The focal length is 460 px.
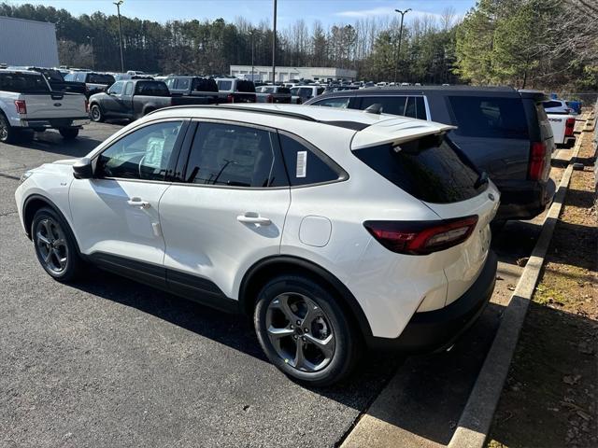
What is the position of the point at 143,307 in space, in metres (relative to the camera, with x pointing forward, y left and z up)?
(4.10, 1.39, -0.75)

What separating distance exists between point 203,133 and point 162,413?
194 cm

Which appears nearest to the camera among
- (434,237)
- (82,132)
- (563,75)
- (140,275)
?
(434,237)

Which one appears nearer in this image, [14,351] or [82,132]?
[14,351]

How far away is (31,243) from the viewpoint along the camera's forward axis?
561cm

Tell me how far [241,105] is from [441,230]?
196 cm

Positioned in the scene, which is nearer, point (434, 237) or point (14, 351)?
point (434, 237)

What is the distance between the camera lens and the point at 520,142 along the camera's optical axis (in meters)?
5.26

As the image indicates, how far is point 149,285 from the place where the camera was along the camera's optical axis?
377 centimetres

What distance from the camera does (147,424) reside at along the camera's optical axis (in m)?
2.68

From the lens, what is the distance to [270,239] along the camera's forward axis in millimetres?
2893

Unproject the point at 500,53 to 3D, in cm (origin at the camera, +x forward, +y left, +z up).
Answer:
(4844, -2123, 1798)

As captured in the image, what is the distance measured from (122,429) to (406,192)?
6.95 ft

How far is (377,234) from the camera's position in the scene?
254 centimetres

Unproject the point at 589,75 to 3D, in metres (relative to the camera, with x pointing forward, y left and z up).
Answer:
(43.91, -27.73, 14.24)

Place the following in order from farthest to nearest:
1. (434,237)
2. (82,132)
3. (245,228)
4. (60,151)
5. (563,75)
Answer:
1. (563,75)
2. (82,132)
3. (60,151)
4. (245,228)
5. (434,237)

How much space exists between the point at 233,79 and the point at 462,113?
56.2 ft

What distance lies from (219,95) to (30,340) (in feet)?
51.6

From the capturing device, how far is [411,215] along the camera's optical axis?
2525 mm

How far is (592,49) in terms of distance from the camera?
1115 centimetres

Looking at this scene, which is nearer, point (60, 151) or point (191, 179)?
point (191, 179)

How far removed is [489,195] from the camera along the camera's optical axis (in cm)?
321

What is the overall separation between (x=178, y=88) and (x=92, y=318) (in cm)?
1787
